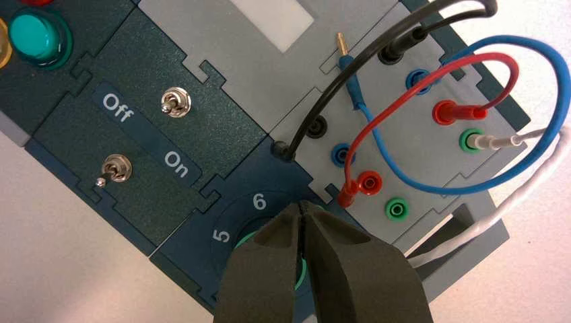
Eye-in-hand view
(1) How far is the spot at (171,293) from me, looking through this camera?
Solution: Roughly 27.9 cm.
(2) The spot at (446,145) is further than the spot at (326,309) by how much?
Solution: Depth difference is 6.0 cm.
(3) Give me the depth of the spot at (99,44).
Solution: Somewhere near 15.6 cm.
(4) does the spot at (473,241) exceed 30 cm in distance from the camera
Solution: no
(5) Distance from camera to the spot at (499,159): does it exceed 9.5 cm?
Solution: yes
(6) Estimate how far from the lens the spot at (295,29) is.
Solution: 15.3 cm, roughly.
